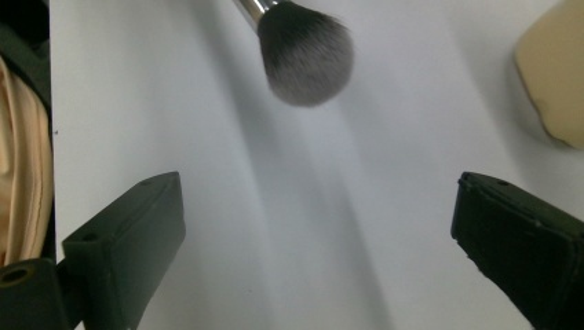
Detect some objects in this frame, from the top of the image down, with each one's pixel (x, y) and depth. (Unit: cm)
beige sponge: [550, 55]; 16.6 cm
beige fabric: [25, 150]; 22.4 cm

